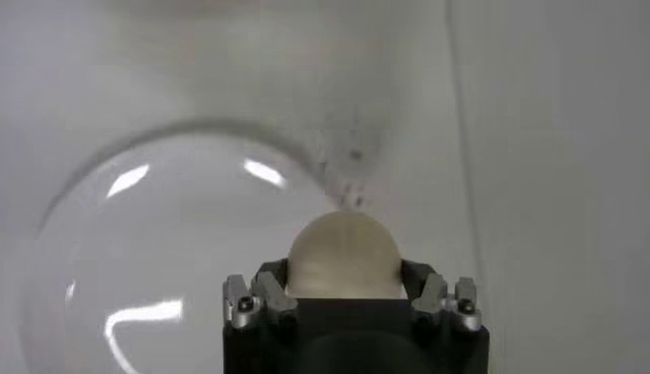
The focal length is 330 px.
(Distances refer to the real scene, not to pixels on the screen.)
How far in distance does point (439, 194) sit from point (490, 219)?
8.0cm

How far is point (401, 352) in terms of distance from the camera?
0.421ft

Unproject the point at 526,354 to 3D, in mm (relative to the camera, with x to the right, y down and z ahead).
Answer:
(261, 218, 434)

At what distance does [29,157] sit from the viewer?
33.1cm

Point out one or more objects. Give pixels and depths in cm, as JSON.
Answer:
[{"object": "empty white plate", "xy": [174, 244], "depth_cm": 35.1}]

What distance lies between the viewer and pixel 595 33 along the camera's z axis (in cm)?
51.5

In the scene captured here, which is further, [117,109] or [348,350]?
[117,109]

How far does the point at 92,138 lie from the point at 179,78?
0.109m

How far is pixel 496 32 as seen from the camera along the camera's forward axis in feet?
1.538

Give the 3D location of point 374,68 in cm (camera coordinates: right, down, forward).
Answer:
(5.8, -15.3, 42.4)

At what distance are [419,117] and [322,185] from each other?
0.159 m

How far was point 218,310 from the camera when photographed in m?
0.357

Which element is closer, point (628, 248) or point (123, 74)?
point (123, 74)

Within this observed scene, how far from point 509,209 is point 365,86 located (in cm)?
25.6

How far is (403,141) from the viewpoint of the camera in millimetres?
425

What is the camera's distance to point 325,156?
40.1cm

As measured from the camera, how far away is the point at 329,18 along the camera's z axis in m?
0.416

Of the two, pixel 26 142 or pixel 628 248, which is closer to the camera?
pixel 26 142
